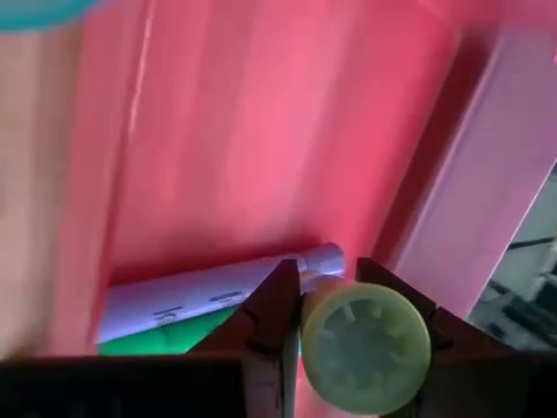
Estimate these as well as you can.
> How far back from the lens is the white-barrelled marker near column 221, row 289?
approx. 150 millimeters
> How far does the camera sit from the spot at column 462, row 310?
approx. 200 millimeters
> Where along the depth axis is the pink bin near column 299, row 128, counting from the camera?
approx. 152 millimeters
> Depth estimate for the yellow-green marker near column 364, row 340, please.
approx. 62 millimeters
